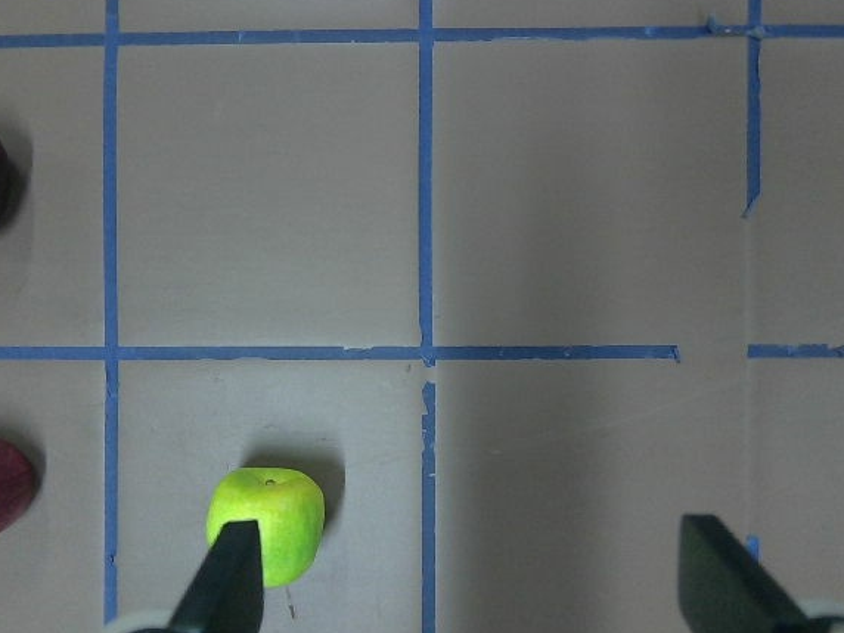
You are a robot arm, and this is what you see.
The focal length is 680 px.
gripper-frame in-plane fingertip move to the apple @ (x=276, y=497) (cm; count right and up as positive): (-10.5, -11.4)
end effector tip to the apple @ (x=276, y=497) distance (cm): 32.0
